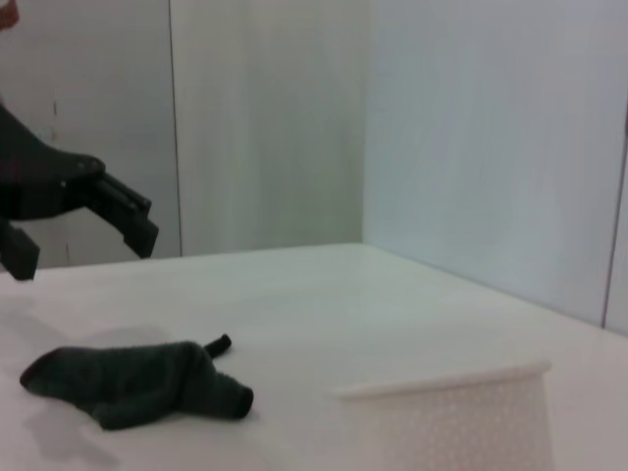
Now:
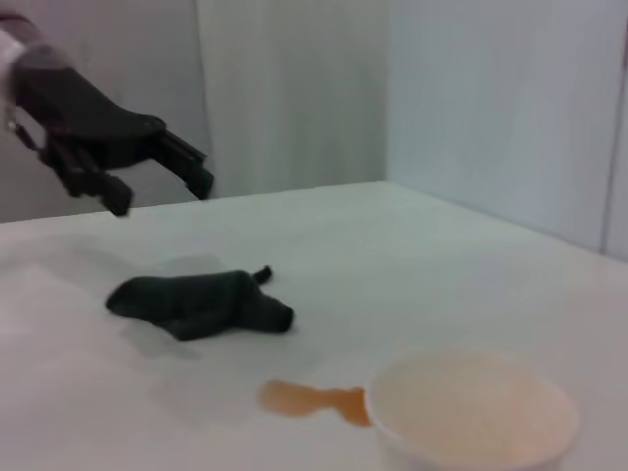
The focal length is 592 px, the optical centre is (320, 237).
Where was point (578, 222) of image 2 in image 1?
[574, 291]
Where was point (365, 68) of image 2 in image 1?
[339, 130]
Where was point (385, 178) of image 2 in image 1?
[362, 240]
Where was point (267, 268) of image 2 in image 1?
[225, 337]
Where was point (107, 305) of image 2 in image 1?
[21, 382]
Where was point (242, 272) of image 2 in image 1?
[191, 343]
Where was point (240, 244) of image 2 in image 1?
[196, 310]
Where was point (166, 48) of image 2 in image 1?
[134, 109]
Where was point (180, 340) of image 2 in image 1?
[105, 428]
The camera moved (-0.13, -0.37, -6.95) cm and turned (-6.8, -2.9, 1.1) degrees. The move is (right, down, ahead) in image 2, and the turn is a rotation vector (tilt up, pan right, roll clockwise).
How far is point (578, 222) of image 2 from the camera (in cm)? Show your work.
Same point in image 1: (574, 291)
Lens distortion: small
Without the rotation = (574, 291) rotated by (6.8, 2.9, -1.1) degrees = (610, 216)
Disparity in x = 610 - 578 = 32 px
Pixels from centre = 610 - 320 = 290 px
Depth = (focal length * move right - pixels from centre * move ahead) / disparity = (592 * (-0.13) - 290 * (-6.95)) / 32 = (-76.96 - (-2015.5)) / 32 = 1938.54 / 32 = 60.6 cm
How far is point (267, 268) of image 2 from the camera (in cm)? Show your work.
Same point in image 1: (225, 337)
Lens distortion: small
Without the rotation = (225, 337) rotated by (6.8, 2.9, -1.1) degrees = (258, 267)
Disparity in x = 258 - 267 = -9 px, too small to triangulate
Depth: about 53.3 cm
